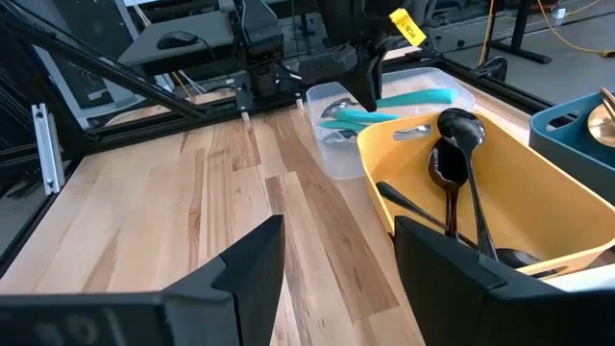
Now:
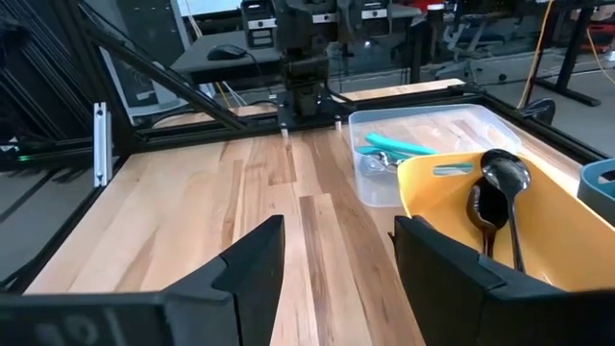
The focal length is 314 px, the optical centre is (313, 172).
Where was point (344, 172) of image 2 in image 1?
[308, 149]
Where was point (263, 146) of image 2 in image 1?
[225, 132]
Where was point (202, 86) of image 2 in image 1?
[158, 79]
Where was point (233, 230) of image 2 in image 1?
[199, 220]
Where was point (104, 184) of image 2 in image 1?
[56, 190]
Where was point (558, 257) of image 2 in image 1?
[515, 204]
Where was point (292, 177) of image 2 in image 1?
[256, 160]
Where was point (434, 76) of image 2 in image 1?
[395, 47]
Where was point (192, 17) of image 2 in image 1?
[138, 6]
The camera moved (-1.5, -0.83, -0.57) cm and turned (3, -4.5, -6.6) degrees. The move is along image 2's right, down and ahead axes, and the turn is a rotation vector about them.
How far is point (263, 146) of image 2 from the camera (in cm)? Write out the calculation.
In image 1: (225, 132)
Lens distortion: small
Without the rotation = (225, 132) rotated by (-3, 4.5, 6.6) degrees = (256, 141)
Disparity in x = 256 - 263 = -7 px, too small to triangulate
Depth: about 58.4 cm
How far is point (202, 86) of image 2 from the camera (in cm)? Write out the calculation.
In image 1: (158, 79)
Lens distortion: small
Without the rotation = (158, 79) rotated by (-3, 4.5, 6.6) degrees = (200, 84)
Disparity in x = 200 - 202 = -2 px, too small to triangulate
Depth: about 96.0 cm
